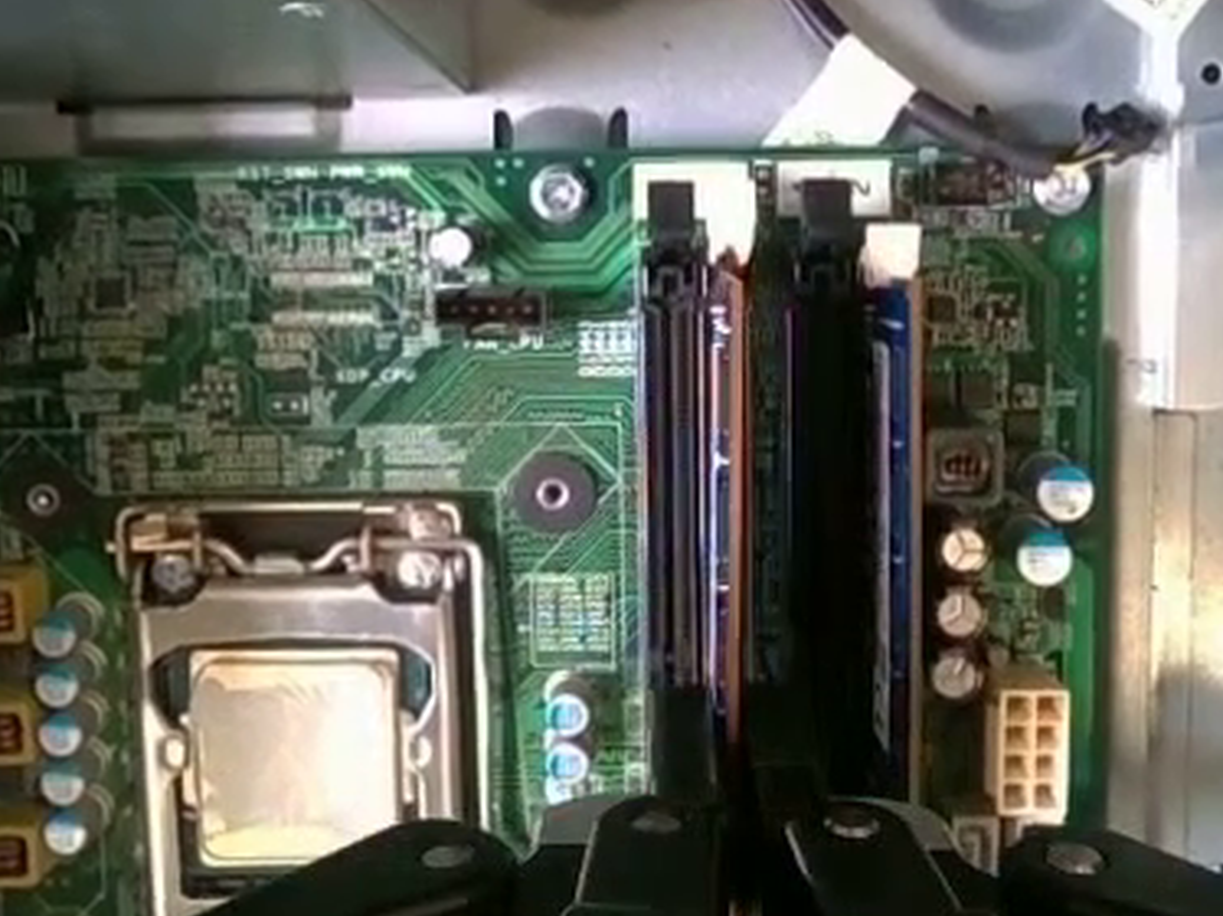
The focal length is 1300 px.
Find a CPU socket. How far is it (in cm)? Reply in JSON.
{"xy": [309, 633], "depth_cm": 18.6}
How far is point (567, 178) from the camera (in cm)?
18.5
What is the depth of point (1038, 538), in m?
0.182
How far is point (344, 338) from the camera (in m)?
0.187
